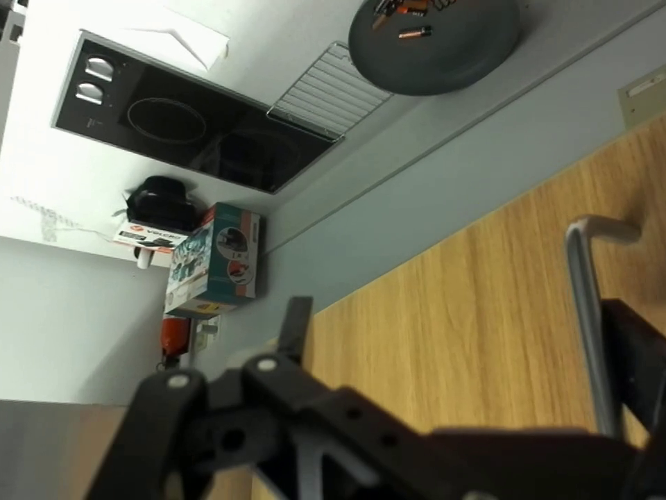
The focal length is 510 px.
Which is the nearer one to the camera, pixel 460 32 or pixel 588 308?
pixel 588 308

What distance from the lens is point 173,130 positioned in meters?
1.029

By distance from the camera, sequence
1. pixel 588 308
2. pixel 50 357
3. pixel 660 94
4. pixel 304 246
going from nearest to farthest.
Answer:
pixel 588 308 < pixel 660 94 < pixel 304 246 < pixel 50 357

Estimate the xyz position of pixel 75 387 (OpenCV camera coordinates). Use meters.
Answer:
(-0.784, 0.418, 1.576)

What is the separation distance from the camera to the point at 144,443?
0.091 metres

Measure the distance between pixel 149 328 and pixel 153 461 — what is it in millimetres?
1758

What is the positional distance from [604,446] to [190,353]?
66.73 inches

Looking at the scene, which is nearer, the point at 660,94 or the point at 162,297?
the point at 660,94

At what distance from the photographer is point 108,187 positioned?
126.5 centimetres

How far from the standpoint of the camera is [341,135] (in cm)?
105.0

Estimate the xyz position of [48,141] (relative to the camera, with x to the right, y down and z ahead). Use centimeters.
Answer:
(-59.1, -22.7, 108.0)

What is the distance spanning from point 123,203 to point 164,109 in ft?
1.527

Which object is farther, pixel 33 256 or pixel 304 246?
pixel 33 256

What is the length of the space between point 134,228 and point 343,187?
0.593 m

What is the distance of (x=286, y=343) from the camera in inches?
5.06

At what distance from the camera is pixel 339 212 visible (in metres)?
1.141

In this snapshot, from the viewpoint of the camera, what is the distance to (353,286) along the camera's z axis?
1.054m

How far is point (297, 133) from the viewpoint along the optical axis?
3.405 ft

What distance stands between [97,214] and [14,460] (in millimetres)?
1118

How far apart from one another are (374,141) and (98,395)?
119.0 centimetres

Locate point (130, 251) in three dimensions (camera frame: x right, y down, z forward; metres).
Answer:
(-0.639, 0.003, 1.633)

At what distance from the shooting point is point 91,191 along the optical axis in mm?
1281

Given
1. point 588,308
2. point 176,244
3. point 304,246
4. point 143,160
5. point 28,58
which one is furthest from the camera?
point 176,244
